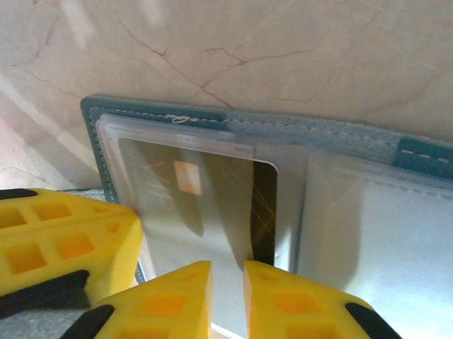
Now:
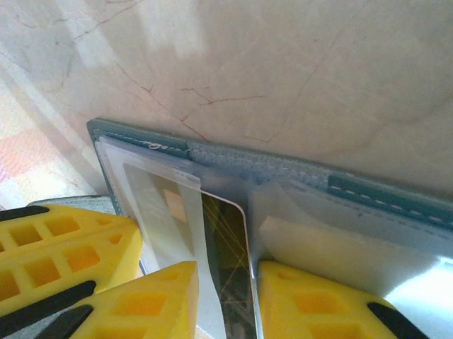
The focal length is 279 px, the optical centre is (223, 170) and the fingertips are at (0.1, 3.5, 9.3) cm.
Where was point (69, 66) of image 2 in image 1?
[51, 30]
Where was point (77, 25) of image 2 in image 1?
out of view
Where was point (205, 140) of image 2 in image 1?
[231, 108]
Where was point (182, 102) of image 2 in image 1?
[205, 65]
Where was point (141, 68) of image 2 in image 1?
[154, 27]
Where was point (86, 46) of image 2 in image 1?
[79, 3]
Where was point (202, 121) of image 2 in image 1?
[228, 85]
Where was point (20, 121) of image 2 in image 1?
out of view
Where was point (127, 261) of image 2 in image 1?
[126, 251]
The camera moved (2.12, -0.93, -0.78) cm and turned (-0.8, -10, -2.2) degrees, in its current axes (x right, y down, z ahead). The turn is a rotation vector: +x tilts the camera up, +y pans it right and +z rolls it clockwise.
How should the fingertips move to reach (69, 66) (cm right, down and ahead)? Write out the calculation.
Match in image 1: (51, 30)
Lens distortion: small
Without the rotation = (51, 30) rotated by (0.8, 10, 2.2) degrees = (116, 32)
Disparity in x = 116 - 69 = 47 px
Pixels from centre = 116 - 223 = -107 px
Depth = (focal length · move right - pixels from centre · move ahead) / disparity = (279 · 2.12 - (-107) · (-0.78)) / 47 = (591.48 - 83.46) / 47 = 508.02 / 47 = 10.8 cm
Right of the camera = (x - centre x) · depth / focal length = (69 - 223) · 10.8 / 279 = -6.0 cm
Down from the camera = (y - centre y) · depth / focal length = (66 - 170) · 10.8 / 279 = -4.0 cm
Offset = (right, down, depth) - fingertips = (-6.0, -4.0, 10.8) - (0.1, 3.5, 9.3) = (-6.1, -7.5, 1.5) cm
Between the fingers? no
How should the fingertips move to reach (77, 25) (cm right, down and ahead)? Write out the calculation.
Match in image 1: out of view, so can't triangulate
Estimated depth ≈ 9.2 cm
Right of the camera = (x - centre x) · depth / focal length = (77 - 223) · 9.2 / 279 = -4.8 cm
Down from the camera = (y - centre y) · depth / focal length = (25 - 170) · 9.2 / 279 = -4.8 cm
Offset = (right, down, depth) - fingertips = (-4.8, -4.8, 9.2) - (0.1, 3.5, 9.3) = (-4.9, -8.3, -0.1) cm
Between the fingers? no
